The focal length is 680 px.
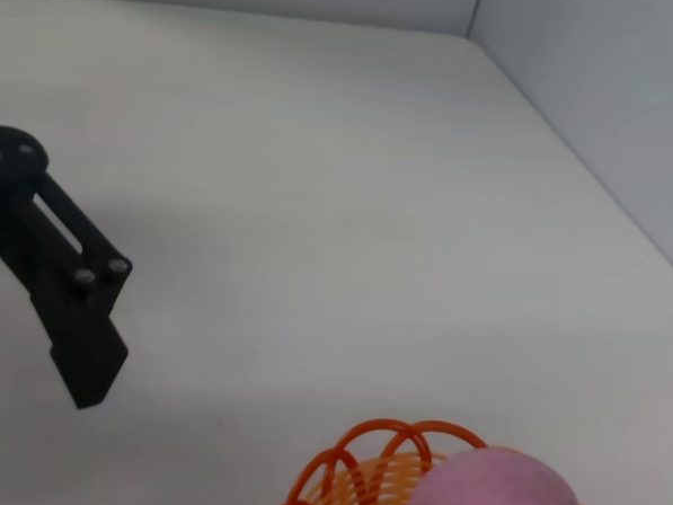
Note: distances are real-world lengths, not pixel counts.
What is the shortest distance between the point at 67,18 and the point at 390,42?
0.297 m

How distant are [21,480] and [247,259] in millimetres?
163

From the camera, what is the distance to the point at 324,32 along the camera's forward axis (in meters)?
0.669

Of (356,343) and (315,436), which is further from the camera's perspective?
(356,343)

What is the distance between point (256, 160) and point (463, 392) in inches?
8.64

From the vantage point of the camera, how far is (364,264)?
0.400m

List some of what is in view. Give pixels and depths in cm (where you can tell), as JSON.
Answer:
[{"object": "peach", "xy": [495, 494]}, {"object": "basket", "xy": [360, 471], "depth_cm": 25.3}]

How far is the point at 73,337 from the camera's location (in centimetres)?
17.2

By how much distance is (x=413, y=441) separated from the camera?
0.844 ft

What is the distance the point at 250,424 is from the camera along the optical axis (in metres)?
0.300

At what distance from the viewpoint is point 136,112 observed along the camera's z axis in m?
0.487

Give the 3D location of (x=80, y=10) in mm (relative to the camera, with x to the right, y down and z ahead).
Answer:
(-221, -210, 603)

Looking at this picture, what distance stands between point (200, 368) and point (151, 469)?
5.6 centimetres

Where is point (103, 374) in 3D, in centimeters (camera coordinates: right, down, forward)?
(-5.8, 3.1, 17.2)

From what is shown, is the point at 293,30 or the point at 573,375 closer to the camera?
the point at 573,375

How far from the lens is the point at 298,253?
39.8 cm

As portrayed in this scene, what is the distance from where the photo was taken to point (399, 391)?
1.079ft
